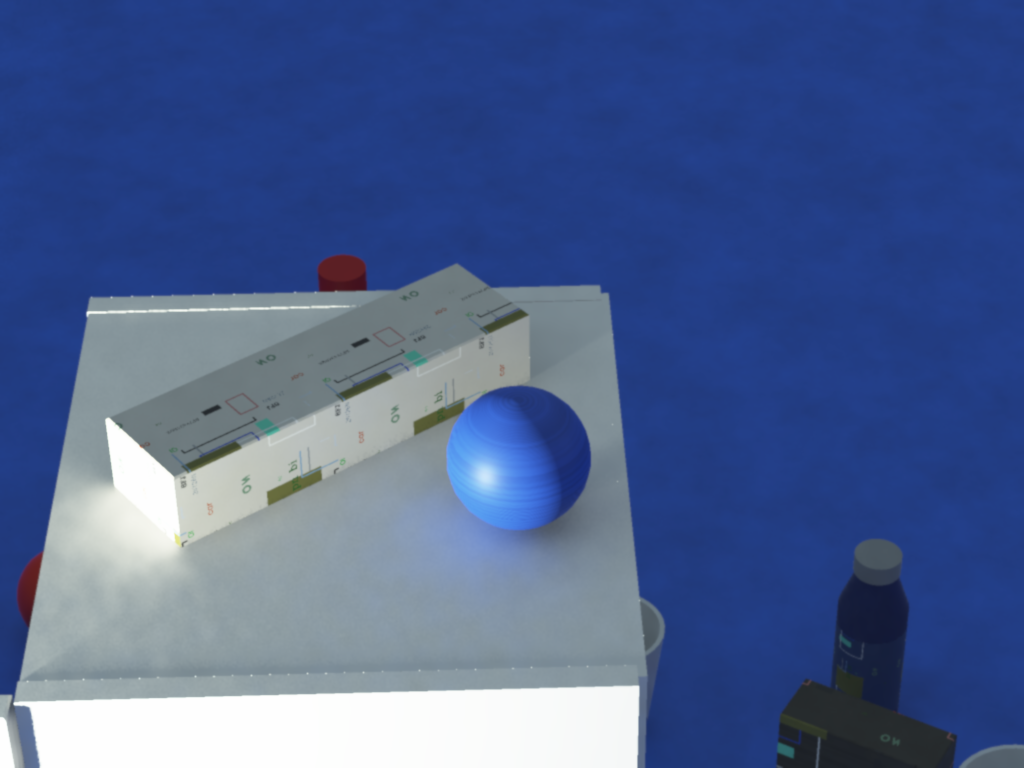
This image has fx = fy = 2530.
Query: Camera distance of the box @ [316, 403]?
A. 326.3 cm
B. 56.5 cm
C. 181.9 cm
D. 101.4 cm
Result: D.
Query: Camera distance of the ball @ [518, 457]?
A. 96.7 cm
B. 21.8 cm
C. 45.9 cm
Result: A.
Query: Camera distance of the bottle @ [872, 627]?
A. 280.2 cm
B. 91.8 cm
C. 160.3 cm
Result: C.
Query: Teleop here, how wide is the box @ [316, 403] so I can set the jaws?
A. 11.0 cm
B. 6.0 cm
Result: B.
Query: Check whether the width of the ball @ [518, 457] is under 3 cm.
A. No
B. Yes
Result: A.
